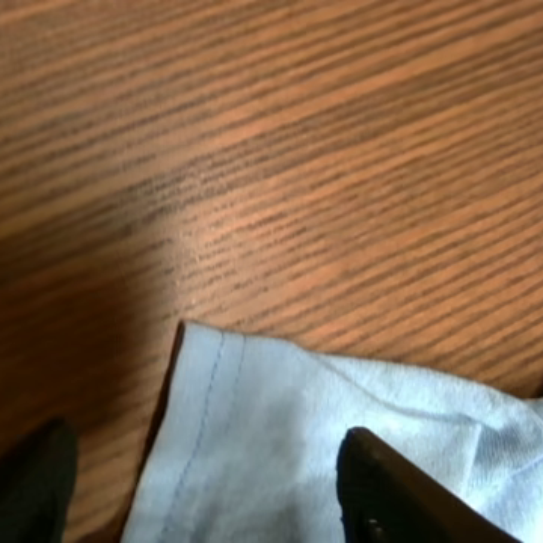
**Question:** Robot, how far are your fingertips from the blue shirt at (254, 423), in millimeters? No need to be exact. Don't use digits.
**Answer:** Twenty-eight millimetres

